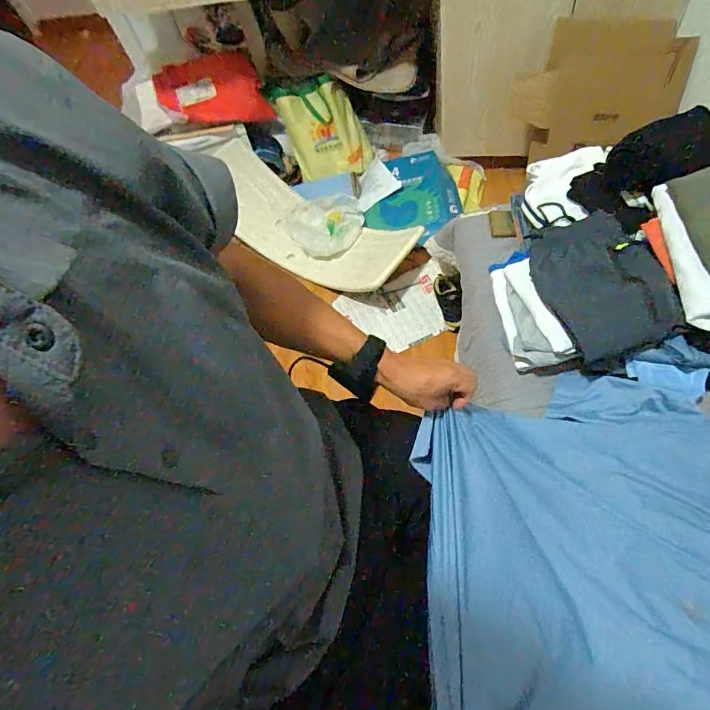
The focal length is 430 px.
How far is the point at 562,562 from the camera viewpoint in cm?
54.7

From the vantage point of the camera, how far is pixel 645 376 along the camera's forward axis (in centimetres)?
61.6

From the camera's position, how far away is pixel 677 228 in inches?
23.58

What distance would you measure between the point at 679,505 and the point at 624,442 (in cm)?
10.6

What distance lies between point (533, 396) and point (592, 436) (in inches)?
4.39

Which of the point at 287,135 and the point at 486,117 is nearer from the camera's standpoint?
the point at 486,117

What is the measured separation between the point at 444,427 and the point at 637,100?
1217 mm

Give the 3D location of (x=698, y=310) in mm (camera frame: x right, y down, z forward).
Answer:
(494, -63, 548)

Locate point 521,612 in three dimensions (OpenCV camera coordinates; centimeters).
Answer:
(20.9, 31.3, 51.6)

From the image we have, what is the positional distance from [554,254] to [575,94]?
32.66 inches

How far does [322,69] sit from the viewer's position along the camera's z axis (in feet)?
4.907

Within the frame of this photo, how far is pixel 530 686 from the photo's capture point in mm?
475

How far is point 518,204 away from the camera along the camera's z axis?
859 mm

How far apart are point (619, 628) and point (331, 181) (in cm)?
153.7

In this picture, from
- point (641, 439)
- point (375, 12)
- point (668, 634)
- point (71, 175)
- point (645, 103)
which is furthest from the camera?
point (375, 12)

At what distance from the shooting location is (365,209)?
155.2 cm

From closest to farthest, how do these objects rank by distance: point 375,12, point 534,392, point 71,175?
1. point 71,175
2. point 534,392
3. point 375,12

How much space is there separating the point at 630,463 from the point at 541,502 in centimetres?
15.6

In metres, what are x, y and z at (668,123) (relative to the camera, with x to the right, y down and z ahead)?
(0.576, -0.422, 0.689)

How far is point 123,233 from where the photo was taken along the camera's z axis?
271 millimetres

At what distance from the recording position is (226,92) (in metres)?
1.586

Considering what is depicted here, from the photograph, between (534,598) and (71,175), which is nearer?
(71,175)

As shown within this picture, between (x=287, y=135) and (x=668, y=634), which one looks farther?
(x=287, y=135)
